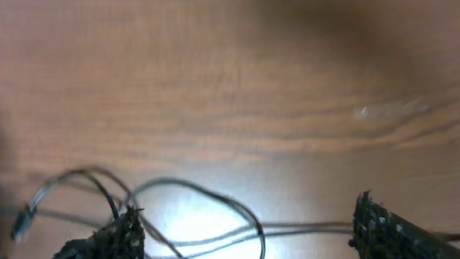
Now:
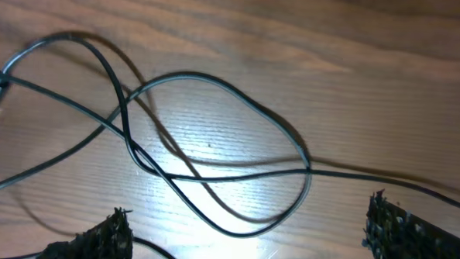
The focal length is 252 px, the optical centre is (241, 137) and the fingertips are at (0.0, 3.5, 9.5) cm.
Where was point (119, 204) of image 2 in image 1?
out of view
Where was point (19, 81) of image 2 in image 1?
[42, 211]
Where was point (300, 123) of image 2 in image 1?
[246, 200]
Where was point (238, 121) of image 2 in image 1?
[201, 208]
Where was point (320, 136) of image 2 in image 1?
[262, 207]
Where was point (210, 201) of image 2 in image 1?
out of view
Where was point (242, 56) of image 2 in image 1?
[194, 162]
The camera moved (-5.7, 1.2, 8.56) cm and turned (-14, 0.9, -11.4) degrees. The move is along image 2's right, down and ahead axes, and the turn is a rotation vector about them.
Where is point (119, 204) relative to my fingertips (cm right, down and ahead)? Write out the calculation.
Same point in image 1: out of view, so can't triangulate
Depth ≈ 24.7 cm
Right of the camera = (x − centre x) × depth ÷ focal length = (119 − 241) × 24.7 ÷ 252 = -12.0 cm
Down from the camera = (y − centre y) × depth ÷ focal length = (204 − 137) × 24.7 ÷ 252 = 6.6 cm
Offset = (right, down, depth) − fingertips = (-12.0, 6.6, 24.7) − (0.0, 3.5, 9.5) = (-12.0, 3.1, 15.2) cm
Is that point where the fingertips would close? no
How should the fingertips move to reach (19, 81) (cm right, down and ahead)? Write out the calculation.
Same point in image 1: (42, 211)
Lens distortion: small
Corrected for the turn = (42, 211) rotated by (14, -0.9, 11.4) degrees = (35, 108)
Parallax in y = 108 − 81 = 27 px
Pixels from centre = 108 − 137 = -29 px
Depth = (focal length × move down − pixels from centre × move ahead) ÷ parallax = (252 × 1.2 − (-29) × 8.56) ÷ 27 = (302.4 − (-248.24)) ÷ 27 = 550.64 ÷ 27 = 20.4 cm
Right of the camera ≈ -18.2 cm
Down from the camera ≈ -4.6 cm
Offset = (right, down, depth) − fingertips = (-18.2, -4.6, 20.4) − (0.0, 3.5, 9.5) = (-18.2, -8.1, 10.9) cm
Is that point where the fingertips would close? no
